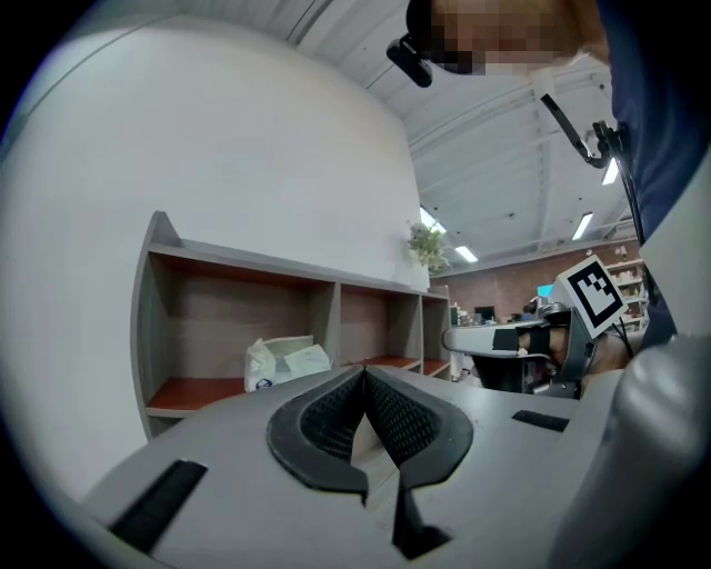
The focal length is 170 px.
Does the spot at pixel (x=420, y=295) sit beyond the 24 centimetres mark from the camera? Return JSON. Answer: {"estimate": true}
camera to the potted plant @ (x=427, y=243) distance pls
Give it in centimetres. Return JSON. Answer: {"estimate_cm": 66.6}
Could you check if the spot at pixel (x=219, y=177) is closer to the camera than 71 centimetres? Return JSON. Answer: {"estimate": true}
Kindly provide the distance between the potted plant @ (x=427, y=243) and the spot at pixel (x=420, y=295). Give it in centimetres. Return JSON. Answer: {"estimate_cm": 26.0}
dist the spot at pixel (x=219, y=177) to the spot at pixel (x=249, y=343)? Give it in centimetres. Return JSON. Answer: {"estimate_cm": 40.7}
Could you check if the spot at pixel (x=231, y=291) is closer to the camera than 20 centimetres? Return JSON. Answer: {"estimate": false}
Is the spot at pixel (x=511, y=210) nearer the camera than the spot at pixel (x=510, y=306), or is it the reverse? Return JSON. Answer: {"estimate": "spot at pixel (x=511, y=210)"}
